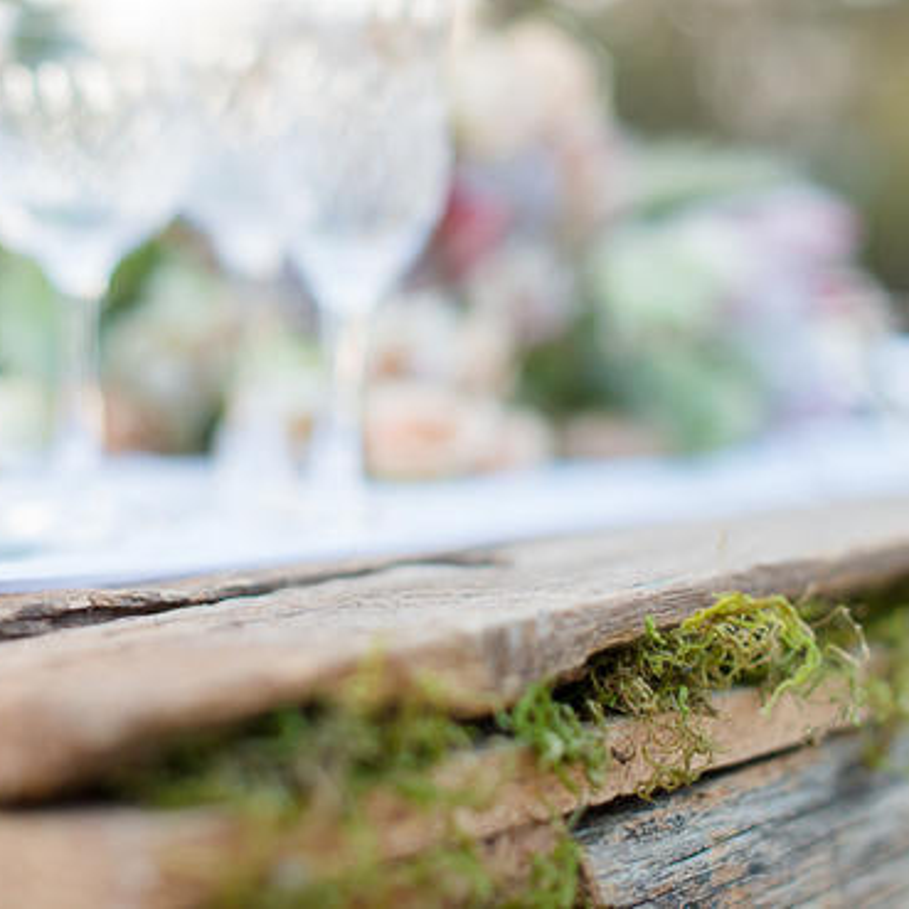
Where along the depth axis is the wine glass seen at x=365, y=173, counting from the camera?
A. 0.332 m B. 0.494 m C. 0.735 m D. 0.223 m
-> C
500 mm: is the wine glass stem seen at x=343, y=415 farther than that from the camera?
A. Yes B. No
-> A
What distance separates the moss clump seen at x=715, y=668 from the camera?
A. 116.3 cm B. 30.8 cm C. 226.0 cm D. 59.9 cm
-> D
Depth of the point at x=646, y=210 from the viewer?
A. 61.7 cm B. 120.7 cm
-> B
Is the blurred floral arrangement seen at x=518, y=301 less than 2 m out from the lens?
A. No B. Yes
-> B
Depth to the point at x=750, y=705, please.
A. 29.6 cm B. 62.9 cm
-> B
